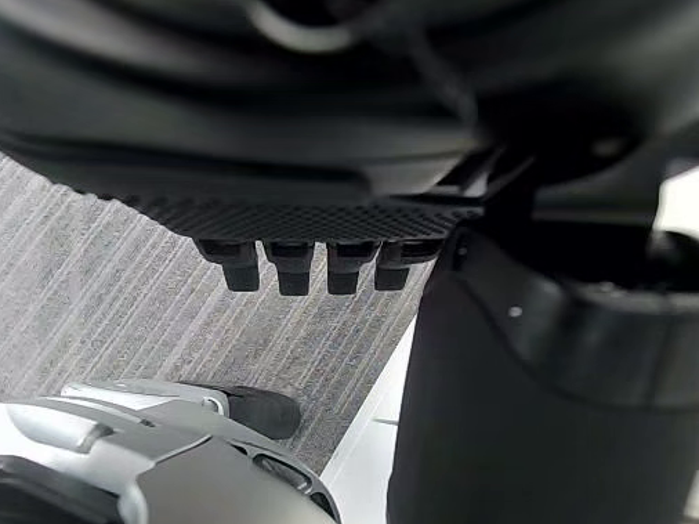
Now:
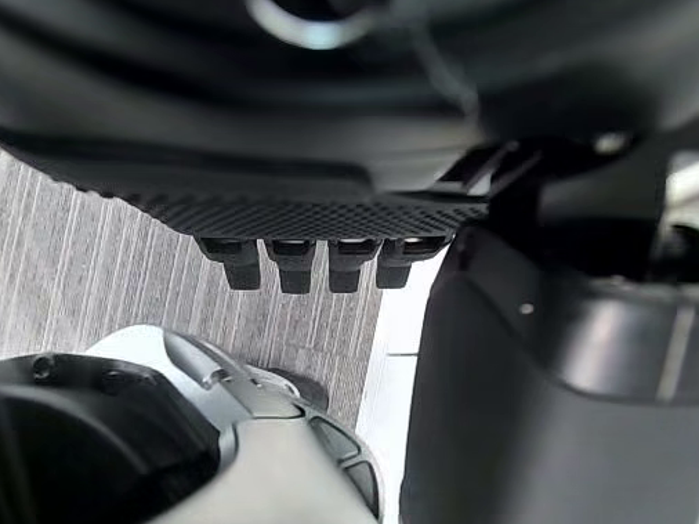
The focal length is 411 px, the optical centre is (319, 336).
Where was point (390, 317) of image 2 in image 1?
[386, 387]
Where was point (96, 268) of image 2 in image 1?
[126, 239]
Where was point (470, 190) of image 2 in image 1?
on the gripper
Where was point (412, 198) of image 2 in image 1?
on the gripper
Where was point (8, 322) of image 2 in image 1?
[22, 257]
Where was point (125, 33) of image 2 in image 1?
on the gripper
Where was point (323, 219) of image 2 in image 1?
on the gripper
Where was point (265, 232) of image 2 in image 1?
on the gripper
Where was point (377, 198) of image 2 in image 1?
on the gripper
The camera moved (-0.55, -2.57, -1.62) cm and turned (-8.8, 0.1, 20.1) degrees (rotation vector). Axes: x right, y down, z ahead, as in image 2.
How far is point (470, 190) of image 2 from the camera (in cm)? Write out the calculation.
Same point in image 1: it moves with the camera, so can't triangulate
Depth ≈ 6.4 cm
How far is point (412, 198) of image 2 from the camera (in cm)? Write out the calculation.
Same point in image 1: it moves with the camera, so can't triangulate
Depth ≈ 6.7 cm
